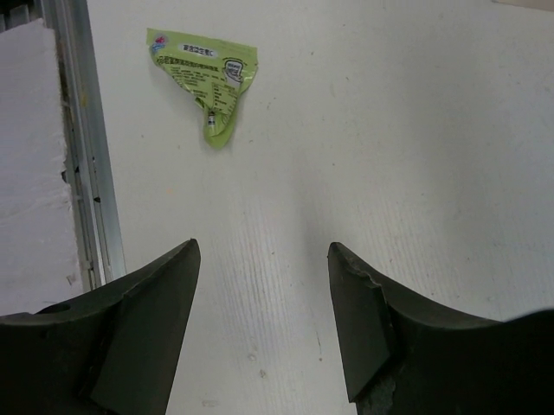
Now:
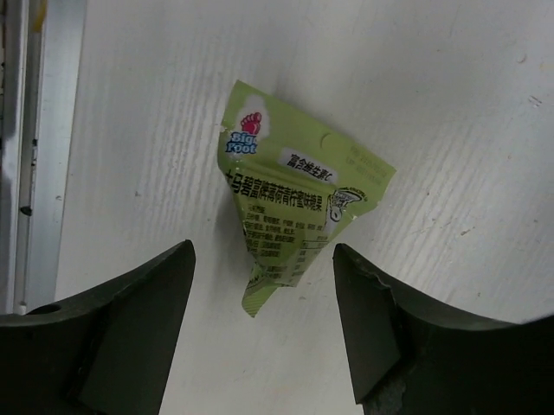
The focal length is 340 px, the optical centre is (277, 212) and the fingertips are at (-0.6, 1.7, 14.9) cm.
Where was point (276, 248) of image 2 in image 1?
[194, 82]
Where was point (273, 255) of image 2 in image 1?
[194, 86]
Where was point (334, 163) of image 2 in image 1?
[212, 47]
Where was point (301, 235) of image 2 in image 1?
[209, 79]
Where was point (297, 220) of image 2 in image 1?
[202, 72]
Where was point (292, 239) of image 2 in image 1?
[203, 80]
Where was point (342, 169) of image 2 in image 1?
[218, 49]
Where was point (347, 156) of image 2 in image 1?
[219, 45]
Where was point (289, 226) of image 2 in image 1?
[198, 74]
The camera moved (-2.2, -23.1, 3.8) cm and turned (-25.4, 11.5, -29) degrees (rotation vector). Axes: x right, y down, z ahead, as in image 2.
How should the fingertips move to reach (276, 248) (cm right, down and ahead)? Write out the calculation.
Same point in image 1: (194, 82)
Lens distortion: small
Corrected for the turn = (194, 82) rotated by (25.4, -11.5, 29) degrees = (231, -219)
Disparity in y = -219 - 248 = -467 px
Pixels from centre = -219 - 212 = -431 px
Depth = (focal length * move down - pixels from centre * move ahead) / disparity = (340 * (-23.1) - (-431) * 3.8) / (-467) = (-7854 - (-1637.8)) / (-467) = -6216.2 / (-467) = 13.3 cm
Right of the camera = (x - centre x) * depth / focal length = (276 - 277) * 13.3 / 340 = 0.0 cm
Down from the camera = (y - centre y) * depth / focal length = (248 - 212) * 13.3 / 340 = 1.4 cm
From the fingertips = (right, down, depth) - fingertips = (0.0, 1.4, 13.3) - (-0.6, 1.7, 14.9) = (0.6, -0.3, -1.6) cm
Between the fingers? maybe
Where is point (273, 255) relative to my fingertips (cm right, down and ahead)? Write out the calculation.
Same point in image 1: (194, 86)
Lens distortion: small
Corrected for the turn = (194, 86) rotated by (25.4, -11.5, 29) degrees = (228, -212)
Disparity in y = -212 - 255 = -467 px
Pixels from centre = -212 - 212 = -424 px
Depth = (focal length * move down - pixels from centre * move ahead) / disparity = (340 * (-23.1) - (-424) * 3.8) / (-467) = (-7854 - (-1611.2)) / (-467) = -6242.8 / (-467) = 13.4 cm
Right of the camera = (x - centre x) * depth / focal length = (273 - 277) * 13.4 / 340 = -0.2 cm
Down from the camera = (y - centre y) * depth / focal length = (255 - 212) * 13.4 / 340 = 1.7 cm
From the fingertips = (right, down, depth) - fingertips = (-0.2, 1.7, 13.4) - (-0.6, 1.7, 14.9) = (0.4, 0.0, -1.5) cm
Between the fingers? maybe
